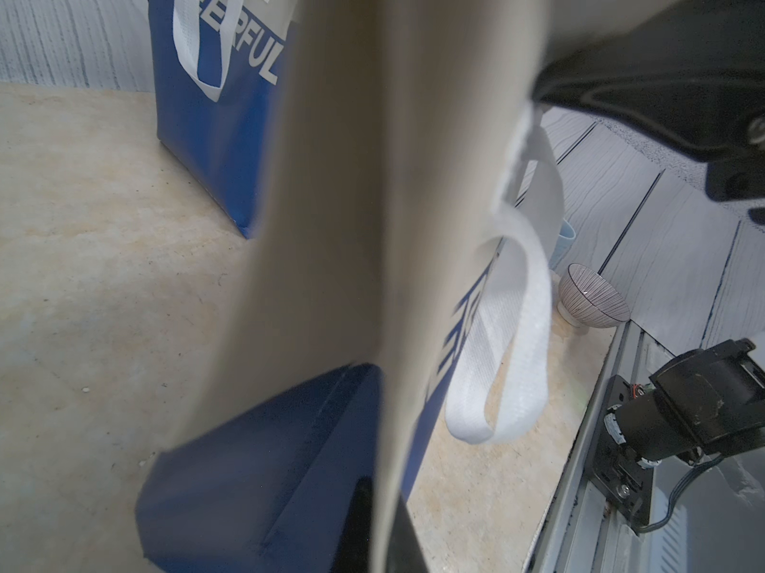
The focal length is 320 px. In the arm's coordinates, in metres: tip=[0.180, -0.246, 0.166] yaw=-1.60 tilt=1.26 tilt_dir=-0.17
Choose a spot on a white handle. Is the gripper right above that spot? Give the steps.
White handle: at (186, 30)
Spot straight below the gripper: (274, 562)
Offset right in the picture ≈ -0.164 m
Offset up in the picture ≈ 0.319 m
Picture right, in the arm's axes = (cos(yaw), sin(yaw)) = (cos(-1.60), sin(-1.60)) = (-0.029, -1.000)
Picture up, in the arm's axes = (-sin(yaw), cos(yaw)) = (1.000, -0.029)
Move = offset right × picture right + offset up × picture up = -0.164 × (-0.029, -1.000) + 0.319 × (1.000, -0.029) = (0.324, 0.155) m
Goal = tip + move = (0.180, -0.246) + (0.324, 0.155) = (0.504, -0.091) m
Length of the move = √(0.324² + 0.155²) = 0.359 m
Lined up (within 0.02 m)? 0.359 ≥ 0.02, so no
